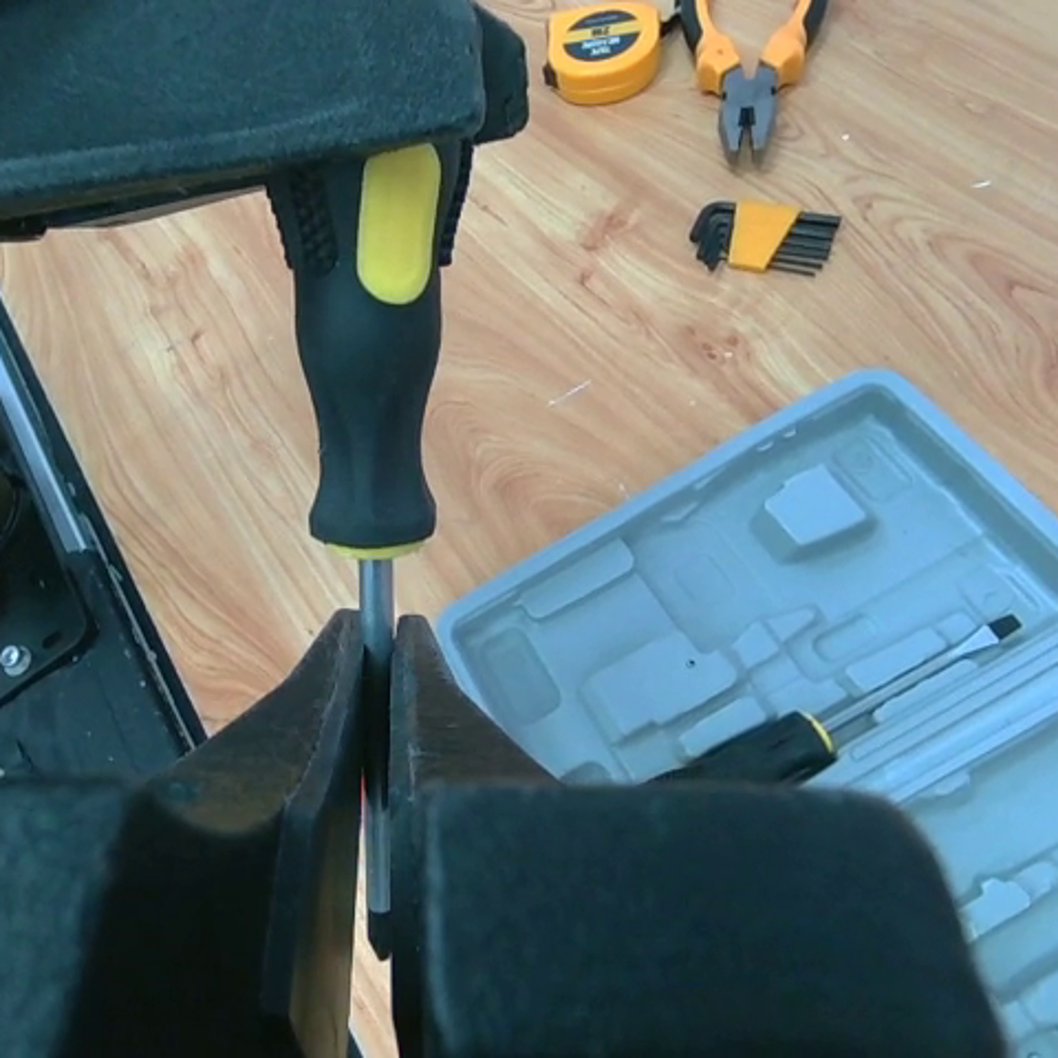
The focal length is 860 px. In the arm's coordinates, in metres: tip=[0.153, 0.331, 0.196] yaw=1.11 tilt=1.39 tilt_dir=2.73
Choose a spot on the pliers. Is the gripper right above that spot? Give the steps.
Pliers: pixel (746, 111)
Where the gripper would land: (381, 635)
Gap right in the image ≈ 0.128 m
Gap up in the image ≈ 0.317 m
Image right, in the arm's axes = (cos(yaw), sin(yaw)) = (cos(1.11), sin(1.11)) = (0.445, 0.896)
Image up, in the arm's axes = (-sin(yaw), cos(yaw)) = (-0.896, 0.445)
Move = gap right · image right + gap up · image up = 0.128 · (0.445, 0.896) + 0.317 · (-0.896, 0.445) = (-0.227, 0.256) m
New position = tip + move = (0.153, 0.331) + (-0.227, 0.256) = (-0.074, 0.587) m
Distance to move = √((-0.227)² + 0.256²) = 0.342 m
Lined up (within 0.02 m)? 0.342 ≥ 0.02, so no
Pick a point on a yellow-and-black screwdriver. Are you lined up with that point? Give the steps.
Yellow-and-black screwdriver: pixel (364, 221)
Where the gripper would land: (381, 635)
Gap right in the image ≈ 0.019 m
Gap up in the image ≈ 0.022 m
Image right, in the arm's axes = (cos(yaw), sin(yaw)) = (cos(1.11), sin(1.11)) = (0.445, 0.896)
Image up, in the arm's axes = (-sin(yaw), cos(yaw)) = (-0.896, 0.445)
Move = gap right · image right + gap up · image up = 0.019 · (0.445, 0.896) + 0.022 · (-0.896, 0.445) = (-0.011, 0.027) m
New position = tip + move = (0.153, 0.331) + (-0.011, 0.027) = (0.142, 0.358) m
Distance to move = √((-0.011)² + 0.027²) = 0.029 m
Lined up (within 0.02 m)? 0.029 ≥ 0.02, so no
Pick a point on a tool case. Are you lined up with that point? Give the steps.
Tool case: pixel (849, 538)
Where the gripper would land: (381, 635)
Gap right in the image ≈ 0.122 m
Gap up in the image ≈ 0.091 m
Image right, in the arm's axes = (cos(yaw), sin(yaw)) = (cos(1.11), sin(1.11)) = (0.445, 0.896)
Image up, in the arm's axes = (-sin(yaw), cos(yaw)) = (-0.896, 0.445)
Move = gap right · image right + gap up · image up = 0.122 · (0.445, 0.896) + 0.091 · (-0.896, 0.445) = (-0.027, 0.150) m
New position = tip + move = (0.153, 0.331) + (-0.027, 0.150) = (0.126, 0.481) m
Distance to move = √((-0.027)² + 0.150²) = 0.152 m
Lined up (within 0.02 m)? 0.152 ≥ 0.02, so no
